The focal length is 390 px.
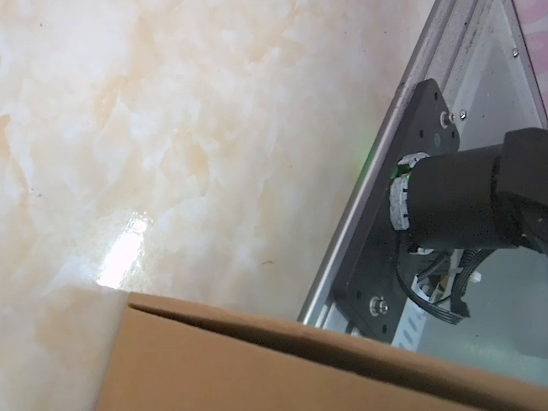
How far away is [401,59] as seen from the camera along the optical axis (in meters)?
0.36

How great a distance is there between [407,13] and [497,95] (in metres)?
0.18

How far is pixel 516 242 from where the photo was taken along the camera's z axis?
0.29 m

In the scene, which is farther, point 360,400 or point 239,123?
point 239,123

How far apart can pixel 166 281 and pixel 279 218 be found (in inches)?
3.42

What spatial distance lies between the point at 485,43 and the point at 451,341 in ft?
0.92

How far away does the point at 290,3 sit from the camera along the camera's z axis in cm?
26.2

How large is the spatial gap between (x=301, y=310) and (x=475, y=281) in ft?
0.70

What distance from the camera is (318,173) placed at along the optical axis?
27.4 cm

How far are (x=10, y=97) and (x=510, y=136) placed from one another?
0.27 m

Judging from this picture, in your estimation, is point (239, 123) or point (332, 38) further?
point (332, 38)

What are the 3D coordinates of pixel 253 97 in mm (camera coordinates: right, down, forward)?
(-14, -56, 233)

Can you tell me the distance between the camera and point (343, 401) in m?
0.09

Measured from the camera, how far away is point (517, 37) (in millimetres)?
562

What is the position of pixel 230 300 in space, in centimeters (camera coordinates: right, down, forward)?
(-2.4, 4.8, 21.0)

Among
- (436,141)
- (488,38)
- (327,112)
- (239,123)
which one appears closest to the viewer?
(239,123)

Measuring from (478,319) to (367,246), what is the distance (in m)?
0.22

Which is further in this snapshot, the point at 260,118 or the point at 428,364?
the point at 260,118

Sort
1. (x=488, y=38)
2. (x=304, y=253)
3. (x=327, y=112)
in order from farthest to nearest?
(x=488, y=38) > (x=327, y=112) > (x=304, y=253)

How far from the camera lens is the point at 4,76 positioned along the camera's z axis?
13.1cm

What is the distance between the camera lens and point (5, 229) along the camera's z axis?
0.13m

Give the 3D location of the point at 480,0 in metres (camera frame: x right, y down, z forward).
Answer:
(0.190, -0.184, 0.482)

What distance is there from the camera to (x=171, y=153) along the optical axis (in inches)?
7.36
